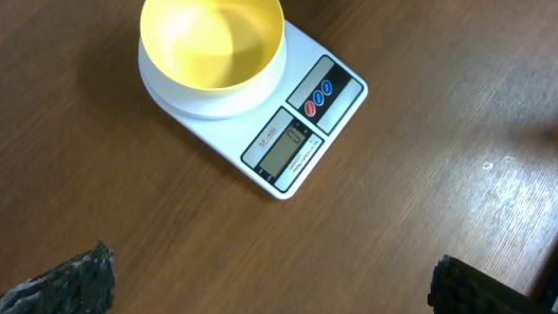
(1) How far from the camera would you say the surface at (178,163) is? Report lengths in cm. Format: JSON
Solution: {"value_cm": 34.4}
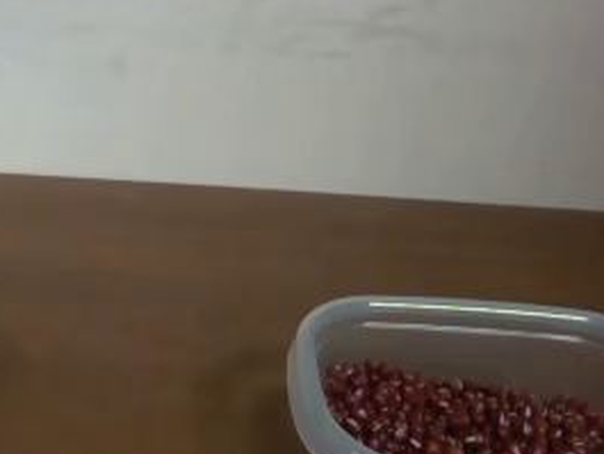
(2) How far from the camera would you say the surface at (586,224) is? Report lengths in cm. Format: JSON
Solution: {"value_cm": 64.7}
